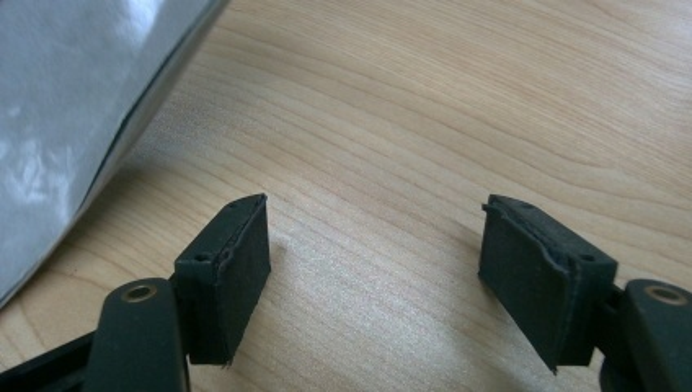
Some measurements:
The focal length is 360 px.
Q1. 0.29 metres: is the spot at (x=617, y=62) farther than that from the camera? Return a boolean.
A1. false

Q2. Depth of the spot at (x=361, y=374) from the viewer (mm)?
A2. roughly 92 millimetres

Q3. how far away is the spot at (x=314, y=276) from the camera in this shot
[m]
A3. roughly 0.104 metres

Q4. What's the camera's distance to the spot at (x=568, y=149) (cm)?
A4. roughly 12.6 centimetres

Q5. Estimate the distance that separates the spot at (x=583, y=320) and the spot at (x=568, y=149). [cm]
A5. roughly 8.4 centimetres

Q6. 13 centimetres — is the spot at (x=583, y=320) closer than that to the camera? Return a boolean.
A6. true

